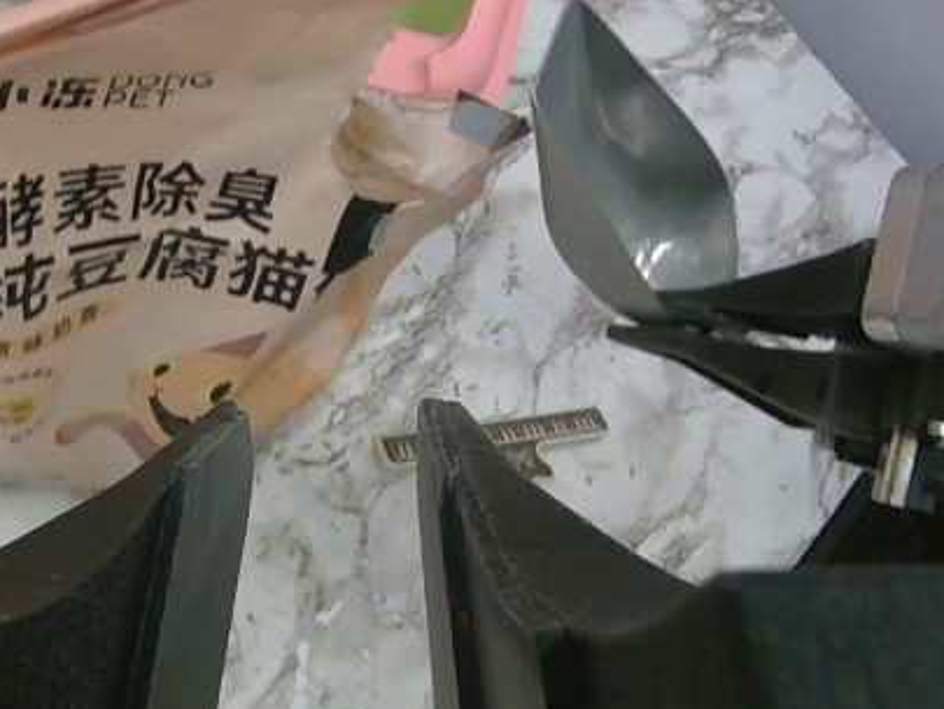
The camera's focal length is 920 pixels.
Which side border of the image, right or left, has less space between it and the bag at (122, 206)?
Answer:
left
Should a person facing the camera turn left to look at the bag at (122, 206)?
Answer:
no
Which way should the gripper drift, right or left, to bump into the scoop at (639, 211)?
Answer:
right
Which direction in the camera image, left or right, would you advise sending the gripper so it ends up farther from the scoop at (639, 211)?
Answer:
left
